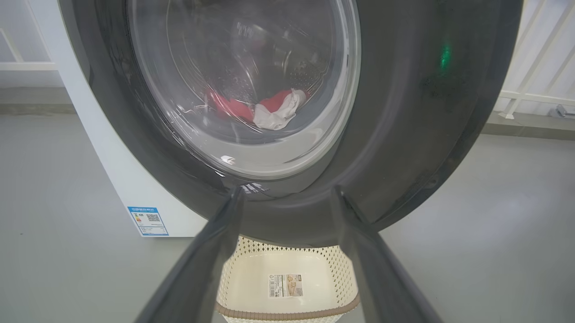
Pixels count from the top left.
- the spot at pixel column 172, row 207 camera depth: 49cm
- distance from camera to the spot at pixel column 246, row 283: 49cm
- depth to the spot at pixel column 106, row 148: 39cm
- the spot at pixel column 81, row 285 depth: 46cm
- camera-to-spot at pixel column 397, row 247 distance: 59cm
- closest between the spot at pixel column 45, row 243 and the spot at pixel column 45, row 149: The spot at pixel column 45, row 243
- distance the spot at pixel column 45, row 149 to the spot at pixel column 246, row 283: 99cm
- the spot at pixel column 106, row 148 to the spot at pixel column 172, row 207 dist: 18cm
